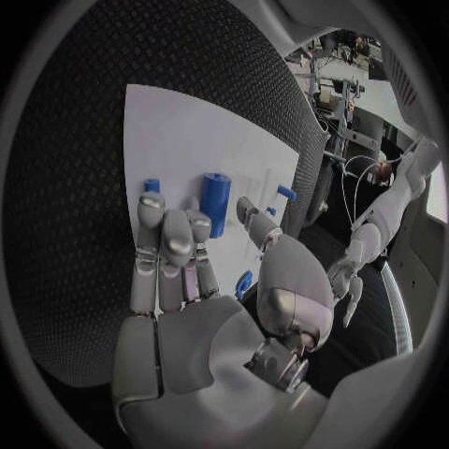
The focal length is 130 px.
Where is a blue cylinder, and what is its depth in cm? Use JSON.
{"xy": [215, 187], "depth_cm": 12.9}
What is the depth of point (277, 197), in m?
0.28
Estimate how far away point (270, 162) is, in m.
0.22
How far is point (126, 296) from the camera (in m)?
0.14
